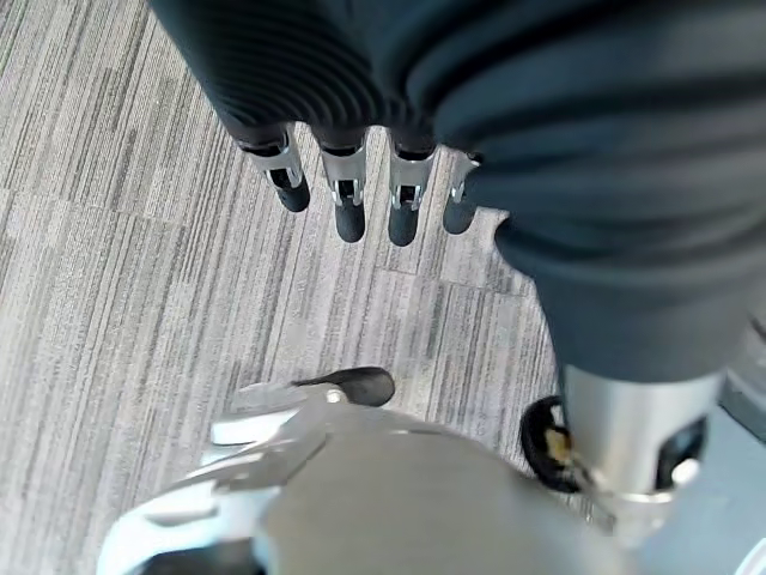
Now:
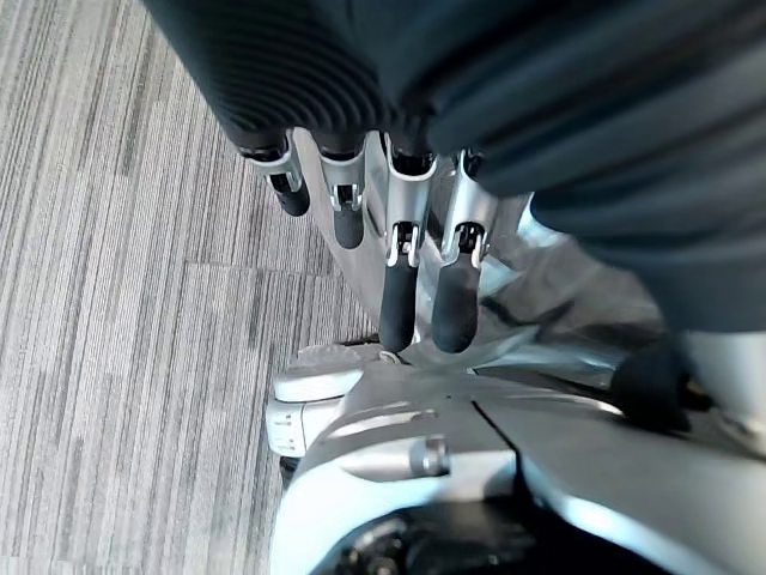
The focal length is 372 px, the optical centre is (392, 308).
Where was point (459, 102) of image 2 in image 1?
on the gripper
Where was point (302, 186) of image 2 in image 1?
on the gripper
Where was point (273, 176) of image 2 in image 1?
on the gripper
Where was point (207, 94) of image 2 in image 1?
on the gripper
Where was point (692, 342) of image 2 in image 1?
on the gripper
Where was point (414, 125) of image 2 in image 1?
on the gripper
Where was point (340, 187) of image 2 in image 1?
on the gripper
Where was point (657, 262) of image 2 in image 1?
on the gripper
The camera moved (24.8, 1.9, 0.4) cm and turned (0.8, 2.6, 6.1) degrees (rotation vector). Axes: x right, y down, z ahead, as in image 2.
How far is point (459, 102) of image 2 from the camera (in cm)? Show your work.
In image 1: it moves with the camera, so can't triangulate
Depth by eye ≈ 6.1 cm
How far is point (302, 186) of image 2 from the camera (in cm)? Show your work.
In image 1: it moves with the camera, so can't triangulate
Depth by eye ≈ 16.5 cm
